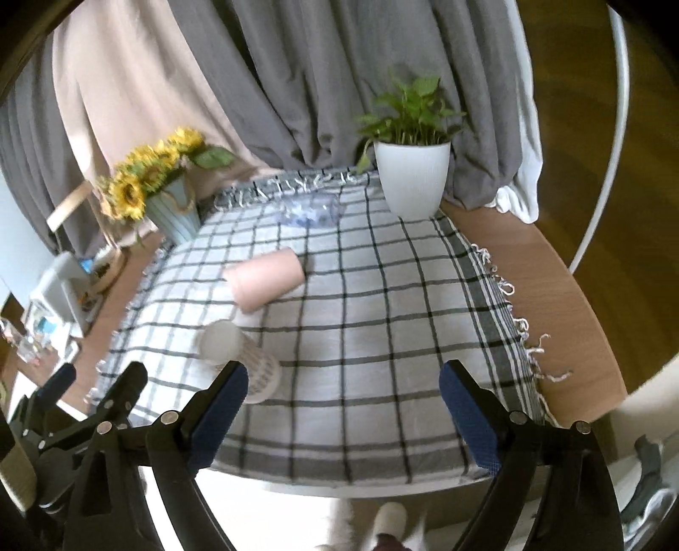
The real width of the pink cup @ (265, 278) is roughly 64 mm.
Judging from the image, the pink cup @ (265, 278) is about 103 mm long.
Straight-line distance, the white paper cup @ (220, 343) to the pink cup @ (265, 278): 132 mm.
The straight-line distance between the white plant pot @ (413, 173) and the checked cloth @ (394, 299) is 215 mm.
